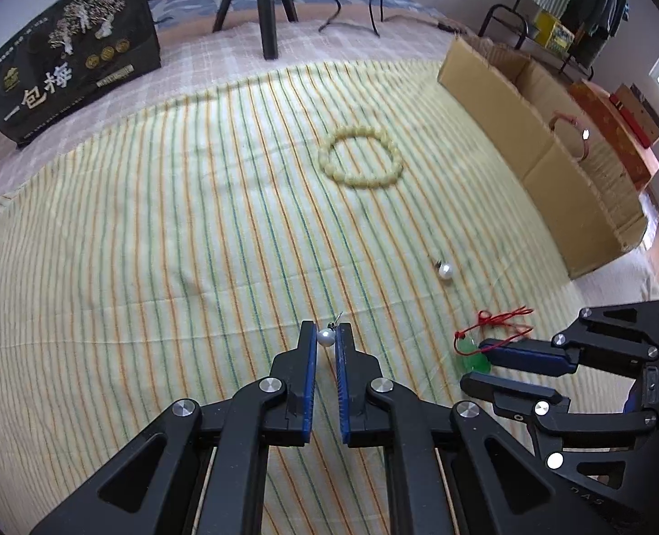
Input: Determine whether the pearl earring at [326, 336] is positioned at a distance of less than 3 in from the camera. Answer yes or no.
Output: no
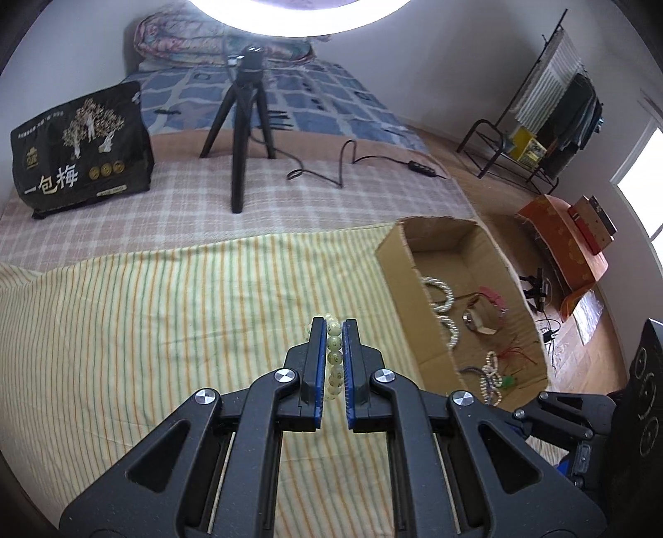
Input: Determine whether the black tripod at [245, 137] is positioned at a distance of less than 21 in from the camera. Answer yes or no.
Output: yes
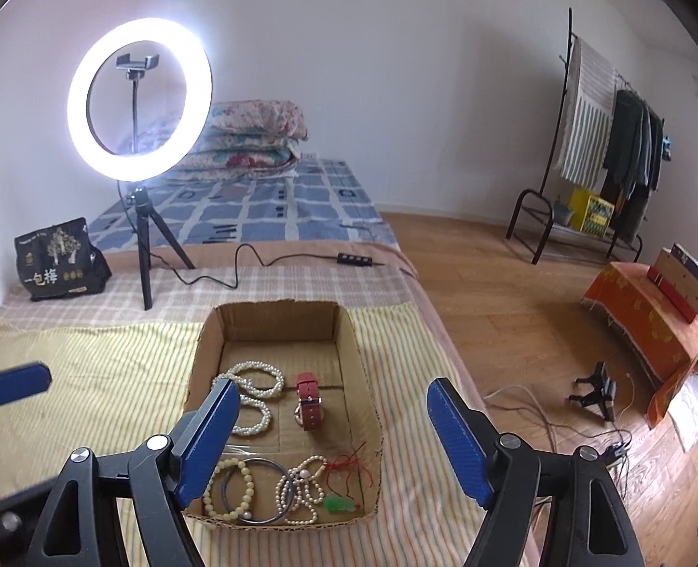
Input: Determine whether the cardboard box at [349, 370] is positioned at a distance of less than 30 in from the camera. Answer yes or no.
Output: yes
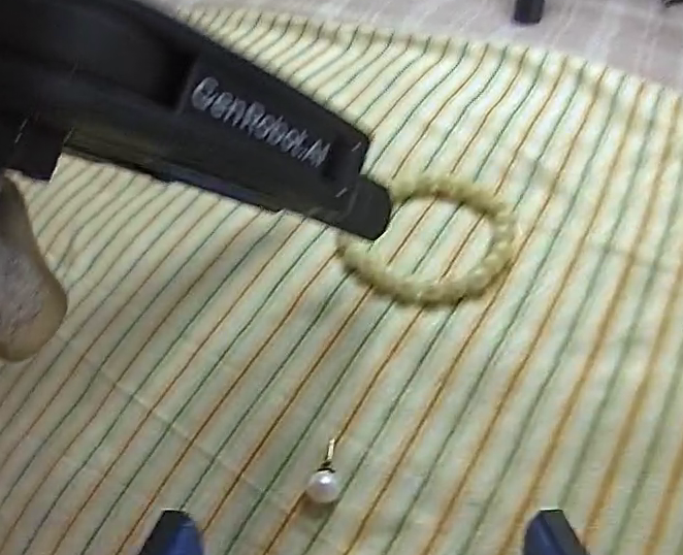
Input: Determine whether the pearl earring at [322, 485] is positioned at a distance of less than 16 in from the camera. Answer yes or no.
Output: yes
